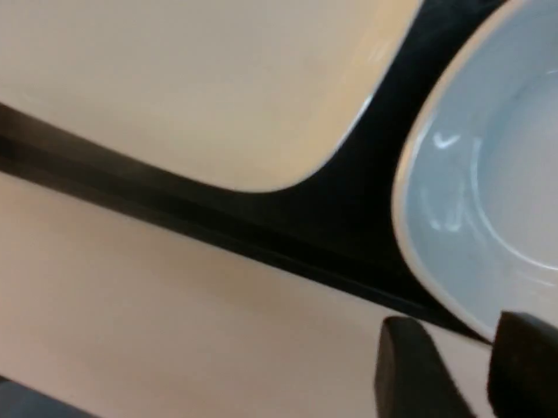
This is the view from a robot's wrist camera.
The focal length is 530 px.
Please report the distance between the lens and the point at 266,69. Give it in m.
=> About 0.192 m from the camera.
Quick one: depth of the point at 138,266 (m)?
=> About 0.211 m.
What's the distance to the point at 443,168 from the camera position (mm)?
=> Close to 187 mm.
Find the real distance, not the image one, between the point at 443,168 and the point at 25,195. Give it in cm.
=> It's about 15.9 cm.
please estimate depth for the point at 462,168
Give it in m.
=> 0.191 m, roughly.
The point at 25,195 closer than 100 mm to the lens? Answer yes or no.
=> no
